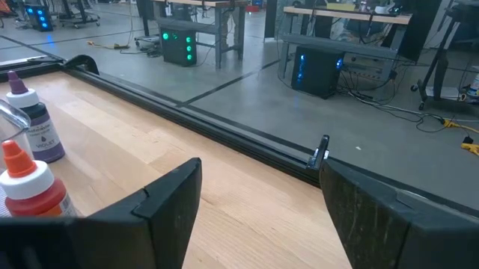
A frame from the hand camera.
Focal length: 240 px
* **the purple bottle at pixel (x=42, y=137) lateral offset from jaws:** Left 26 cm
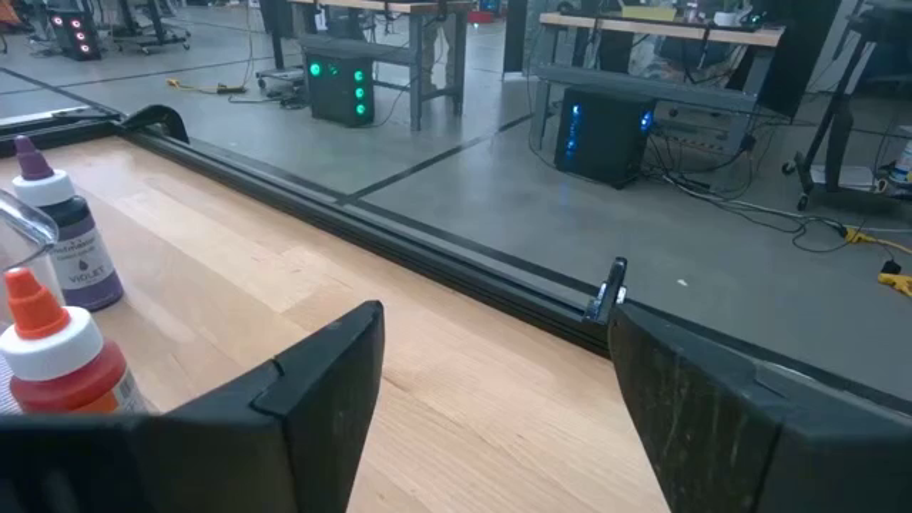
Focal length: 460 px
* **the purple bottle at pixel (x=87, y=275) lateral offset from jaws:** Left 26 cm
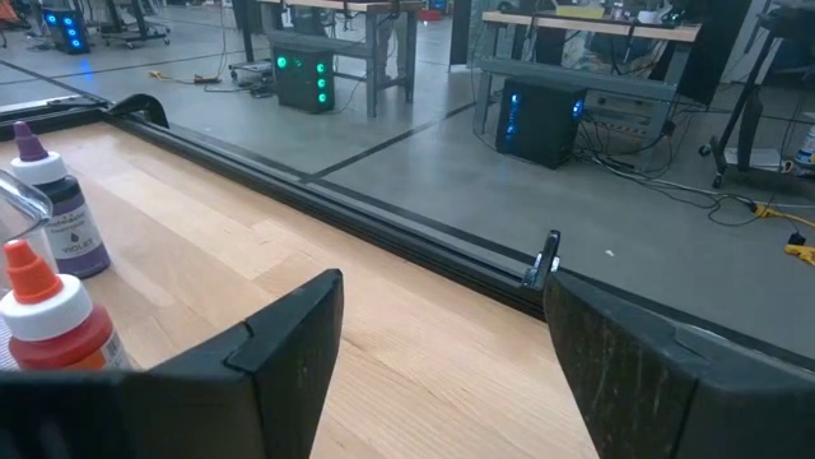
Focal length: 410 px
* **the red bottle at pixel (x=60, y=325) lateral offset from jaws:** Left 16 cm
